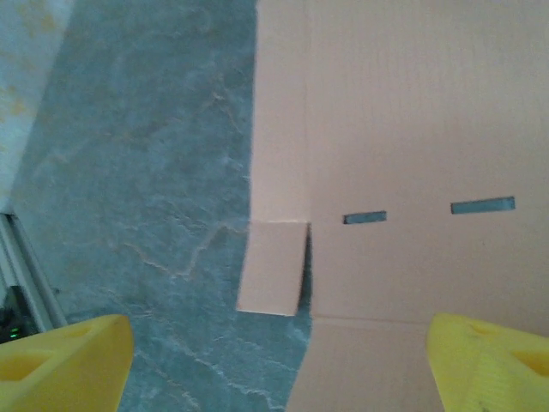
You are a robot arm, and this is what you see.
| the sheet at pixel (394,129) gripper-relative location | 2 in right, then 1 in up, then 3 in forward. |
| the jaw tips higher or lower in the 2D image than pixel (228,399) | Higher. |
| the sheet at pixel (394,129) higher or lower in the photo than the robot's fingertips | Higher. |
